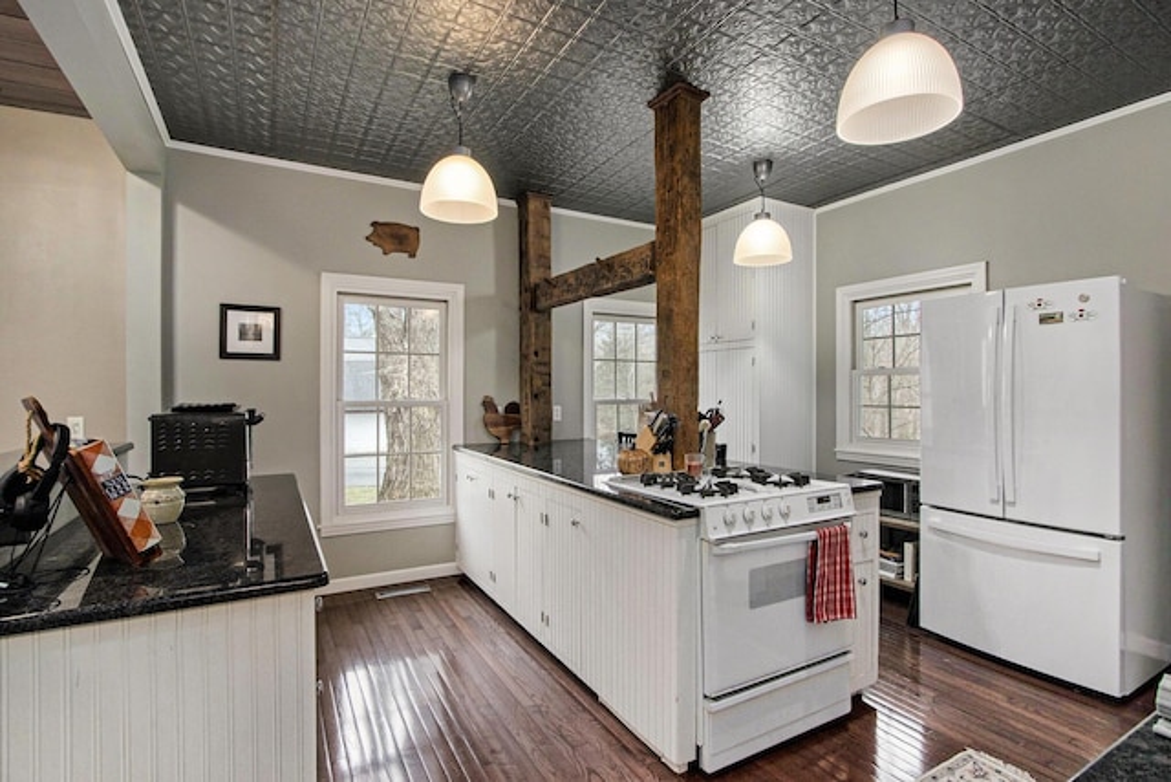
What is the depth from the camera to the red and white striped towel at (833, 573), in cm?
221.5
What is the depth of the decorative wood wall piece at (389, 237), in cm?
394.5
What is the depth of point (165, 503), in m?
1.84
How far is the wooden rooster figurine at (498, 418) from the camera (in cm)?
425.0
